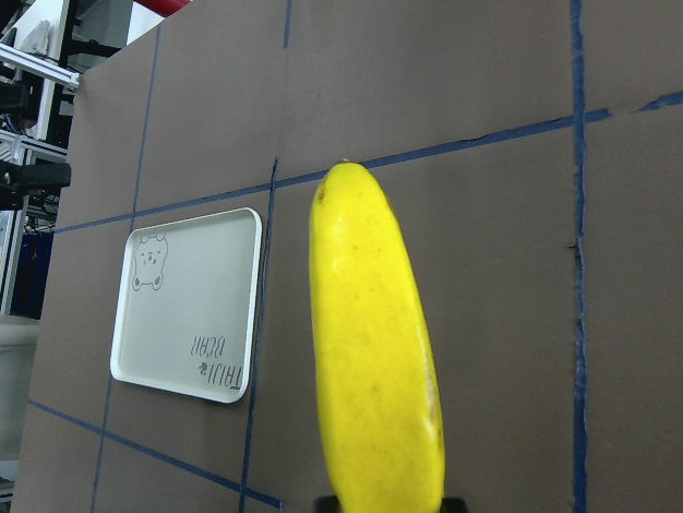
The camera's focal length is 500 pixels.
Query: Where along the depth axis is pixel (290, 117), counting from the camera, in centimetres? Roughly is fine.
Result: 70 cm
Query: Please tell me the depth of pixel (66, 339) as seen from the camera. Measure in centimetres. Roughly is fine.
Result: 107 cm
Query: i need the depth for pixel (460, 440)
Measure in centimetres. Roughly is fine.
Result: 46 cm
